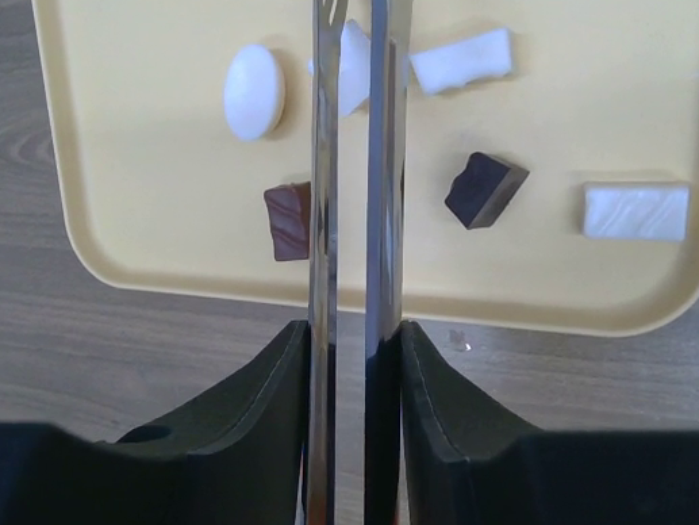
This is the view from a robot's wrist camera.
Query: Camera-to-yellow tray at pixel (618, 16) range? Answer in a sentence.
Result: The distance from the camera to the yellow tray at pixel (618, 16) is 18.1cm.
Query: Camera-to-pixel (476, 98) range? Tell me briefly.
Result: The distance from the camera to pixel (476, 98) is 20.7cm.
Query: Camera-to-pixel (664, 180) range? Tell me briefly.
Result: The distance from the camera to pixel (664, 180) is 18.5cm.
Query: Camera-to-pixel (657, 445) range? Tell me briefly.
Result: The distance from the camera to pixel (657, 445) is 3.2cm.
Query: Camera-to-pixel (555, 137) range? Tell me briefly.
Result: The distance from the camera to pixel (555, 137) is 19.8cm.
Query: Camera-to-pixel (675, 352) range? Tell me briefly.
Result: The distance from the camera to pixel (675, 352) is 19.9cm.
